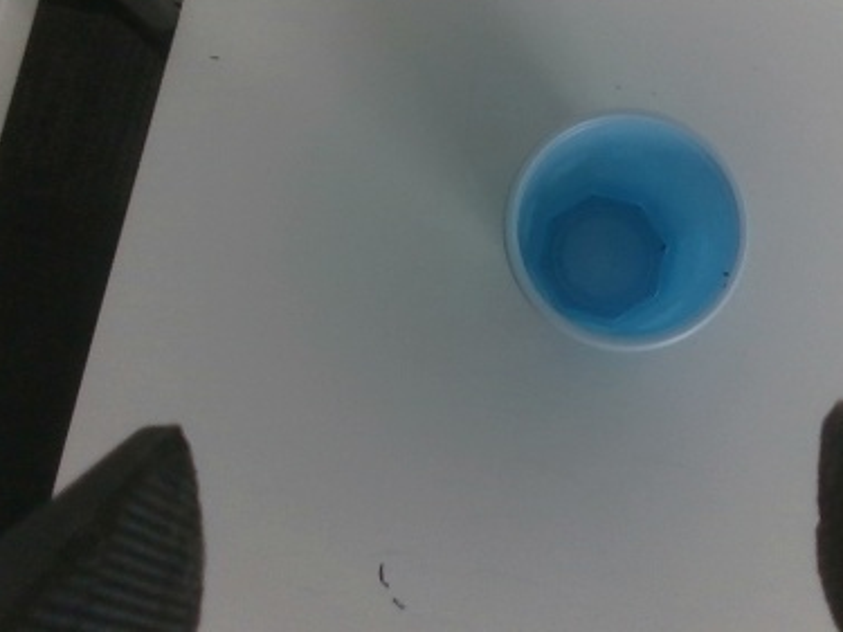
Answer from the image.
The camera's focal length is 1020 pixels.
Is 58cm more than the distance from the fingertips to the cup near column 630, row 228?
yes

